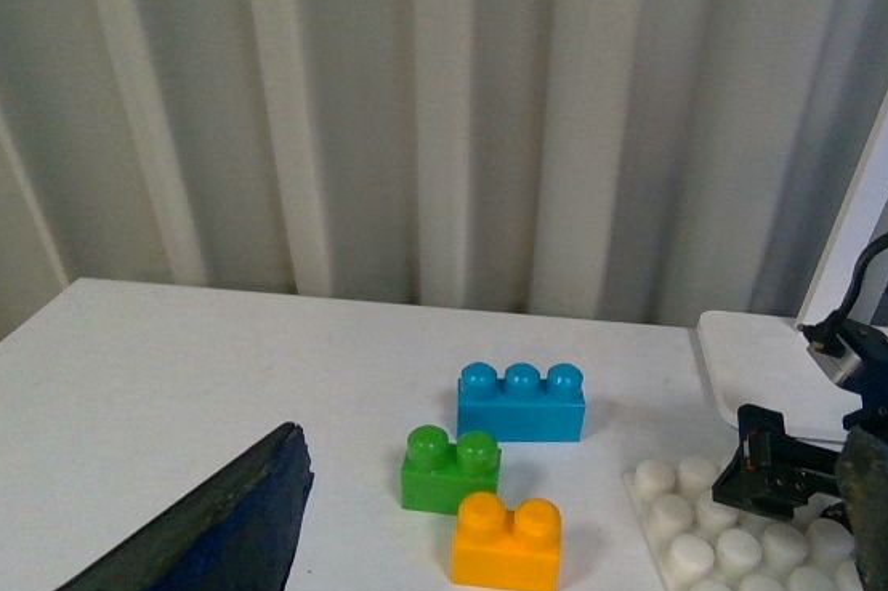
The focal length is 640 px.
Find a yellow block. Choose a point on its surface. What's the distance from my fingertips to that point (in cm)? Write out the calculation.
Where the fingertips would meet: at (562, 462), depth ~ 10.2 cm
Yellow block: at (505, 550), depth ~ 37.0 cm
Forward = object depth - fingertip depth = 37.0 - 10.2 = 26.8 cm
Right of the fingertips ~ -0.9 cm
Down from the fingertips ~ 10.7 cm
Distance = sqrt(forward**2 + right**2 + down**2) = sqrt(26.8**2 + (-0.9)**2 + 10.7**2) = 28.9 cm
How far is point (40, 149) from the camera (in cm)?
65.2
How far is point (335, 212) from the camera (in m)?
0.661
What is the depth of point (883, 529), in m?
0.086
